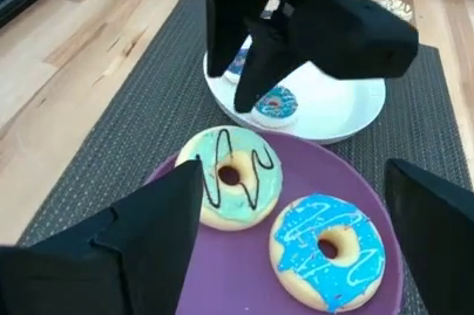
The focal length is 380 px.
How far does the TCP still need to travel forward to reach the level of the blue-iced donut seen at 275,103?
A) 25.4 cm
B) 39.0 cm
A
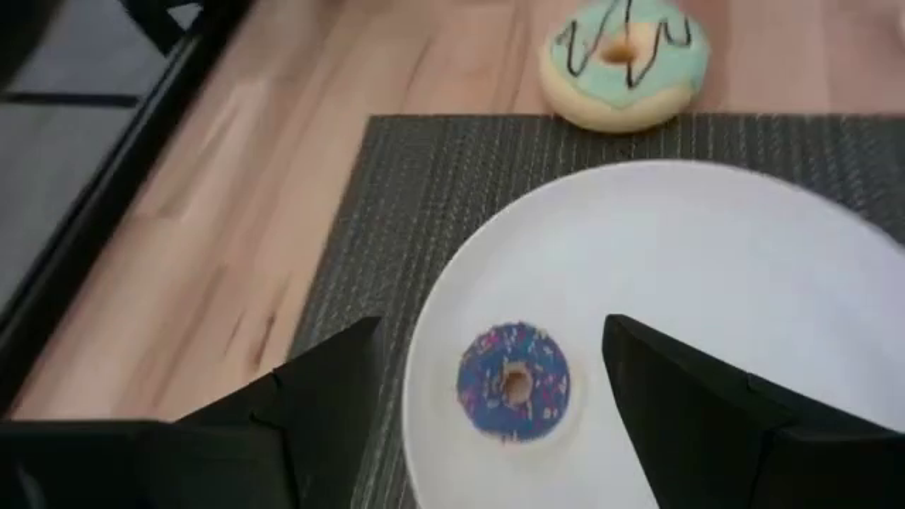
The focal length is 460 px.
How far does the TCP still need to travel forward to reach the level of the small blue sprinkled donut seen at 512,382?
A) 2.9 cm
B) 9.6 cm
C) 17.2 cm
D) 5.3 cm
D
